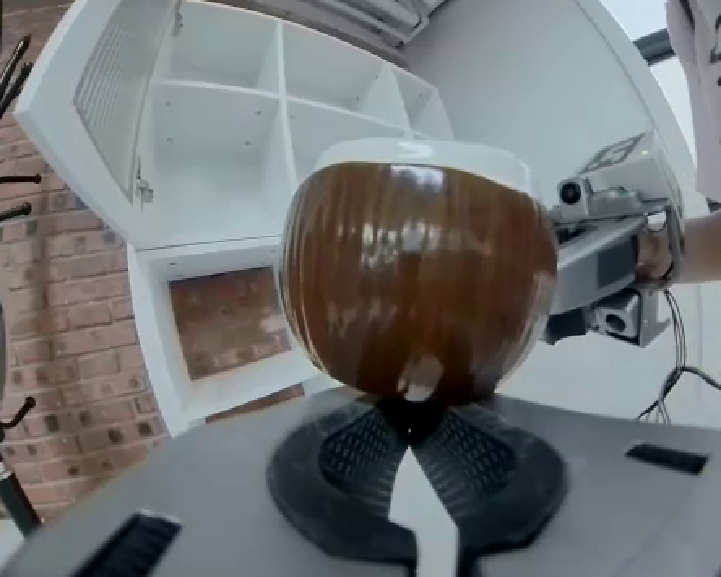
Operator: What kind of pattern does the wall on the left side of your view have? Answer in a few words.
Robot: A brick pattern
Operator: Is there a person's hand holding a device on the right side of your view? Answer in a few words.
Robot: Yes, there is.
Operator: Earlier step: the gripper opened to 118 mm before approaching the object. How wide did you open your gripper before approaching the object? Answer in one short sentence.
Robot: I opened my gripper to 118 mm.
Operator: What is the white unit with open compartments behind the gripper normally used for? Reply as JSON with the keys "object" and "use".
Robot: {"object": "white shelving unit", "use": "storing and displaying things"}
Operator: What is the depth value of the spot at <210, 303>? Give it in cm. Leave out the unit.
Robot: 62.8
